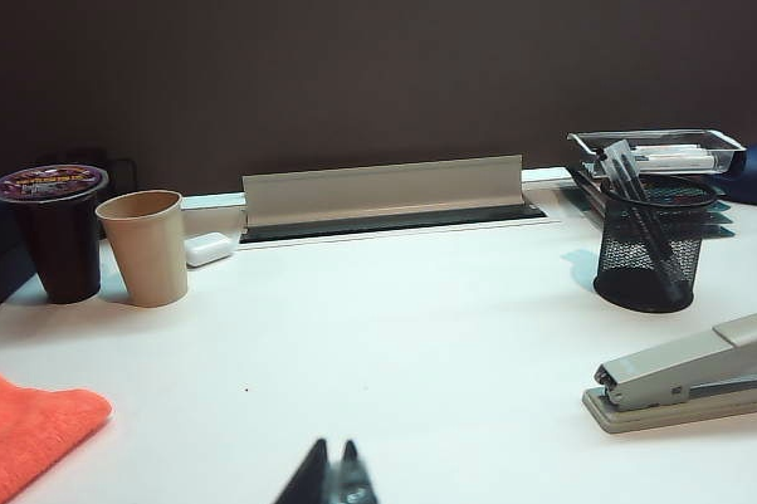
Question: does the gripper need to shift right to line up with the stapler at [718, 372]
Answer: Yes

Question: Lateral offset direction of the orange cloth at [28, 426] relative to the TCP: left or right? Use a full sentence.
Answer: To reach the orange cloth at [28, 426], the hand has to go left.

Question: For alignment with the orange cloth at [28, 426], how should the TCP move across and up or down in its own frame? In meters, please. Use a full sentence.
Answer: To center the orange cloth at [28, 426] on the tool axis, the gripper moves 0.219m to the left and 0.201m down.

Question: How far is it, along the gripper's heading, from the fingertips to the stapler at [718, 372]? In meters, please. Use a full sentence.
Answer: Along the gripper's pointing direction, the stapler at [718, 372] lies ahead of the fingertips by 0.212m.

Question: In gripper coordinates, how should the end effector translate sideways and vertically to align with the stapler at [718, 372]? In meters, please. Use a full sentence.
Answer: To line the gripper up with the stapler at [718, 372] in its own frame, it should move 0.215m to the right and 0.174m down.

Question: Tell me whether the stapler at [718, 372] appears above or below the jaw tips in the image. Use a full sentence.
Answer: In the image, the stapler at [718, 372] is above the jaw tips.

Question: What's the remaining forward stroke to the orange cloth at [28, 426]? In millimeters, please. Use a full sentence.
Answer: The along-axis distance from the fingertips to the orange cloth at [28, 426] works out to 188mm.

